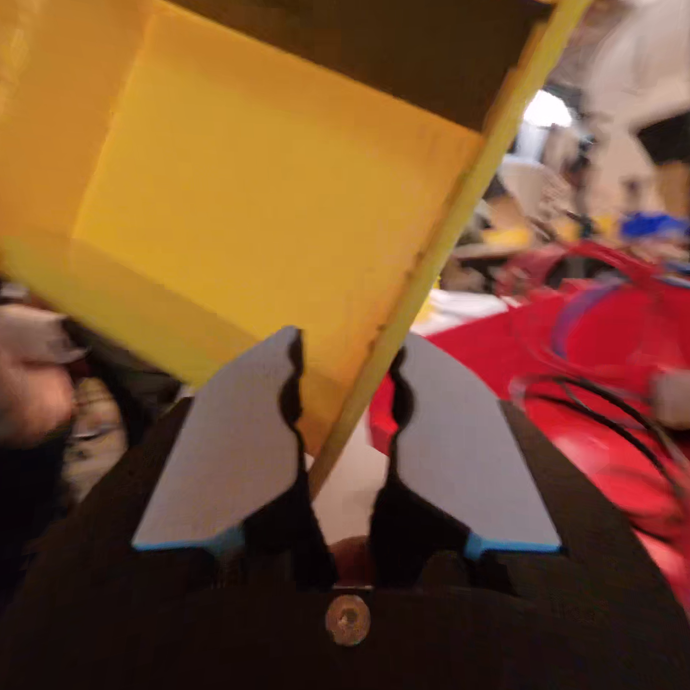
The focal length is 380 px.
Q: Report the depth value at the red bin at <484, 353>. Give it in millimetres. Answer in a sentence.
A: Relative to the camera, the red bin at <484, 353> sits at a depth of 365 millimetres.
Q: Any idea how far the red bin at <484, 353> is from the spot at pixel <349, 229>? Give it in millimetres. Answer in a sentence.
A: The vector from the red bin at <484, 353> to the spot at pixel <349, 229> has a length of 230 millimetres.
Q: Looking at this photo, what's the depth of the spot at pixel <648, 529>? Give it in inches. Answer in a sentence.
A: From where the picture was taken, the spot at pixel <648, 529> is about 8.1 inches away.
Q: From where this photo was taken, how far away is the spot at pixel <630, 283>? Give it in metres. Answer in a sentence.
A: The distance between the lens and the spot at pixel <630, 283> is 0.364 metres.
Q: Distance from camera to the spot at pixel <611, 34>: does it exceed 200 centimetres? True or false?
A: True
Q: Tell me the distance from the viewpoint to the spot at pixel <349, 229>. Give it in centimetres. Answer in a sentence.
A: Along the camera's viewing axis, the spot at pixel <349, 229> is 18.8 centimetres out.
